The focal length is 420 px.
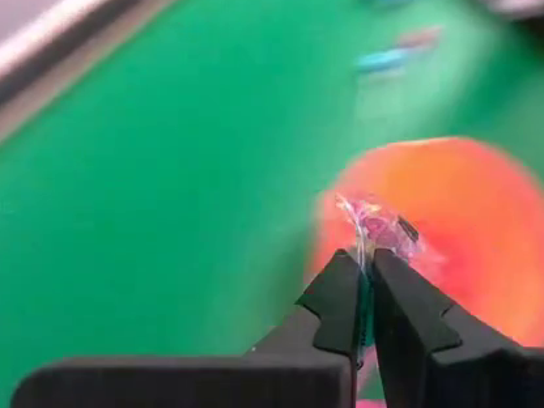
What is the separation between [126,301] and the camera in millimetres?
321

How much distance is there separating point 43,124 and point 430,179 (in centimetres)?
30.4

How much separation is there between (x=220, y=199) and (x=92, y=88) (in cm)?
14.3

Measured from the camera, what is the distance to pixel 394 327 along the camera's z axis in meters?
0.073

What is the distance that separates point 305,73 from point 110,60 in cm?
17.7

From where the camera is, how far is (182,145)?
1.215ft

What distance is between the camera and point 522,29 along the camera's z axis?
1.665 feet

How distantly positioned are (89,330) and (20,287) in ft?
0.181

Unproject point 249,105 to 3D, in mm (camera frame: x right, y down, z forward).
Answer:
(-20, -91, 397)

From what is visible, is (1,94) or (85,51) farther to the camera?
(85,51)

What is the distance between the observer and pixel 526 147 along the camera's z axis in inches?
17.61

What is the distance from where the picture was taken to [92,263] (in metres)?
0.326

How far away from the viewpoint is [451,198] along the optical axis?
309mm

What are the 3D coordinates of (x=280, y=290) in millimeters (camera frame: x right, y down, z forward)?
(8, 70, 343)

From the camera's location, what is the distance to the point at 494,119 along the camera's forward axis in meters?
0.452

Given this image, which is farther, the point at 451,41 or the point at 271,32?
the point at 451,41

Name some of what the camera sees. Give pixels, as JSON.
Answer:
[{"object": "small clear-and-red wrapped candy", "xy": [373, 226]}]
